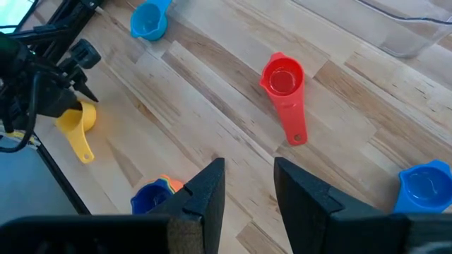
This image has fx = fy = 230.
fingertip offset to the small blue cup at 150,20 ... Left 16.5 cm, up 9.4 cm, forward 38.2 cm
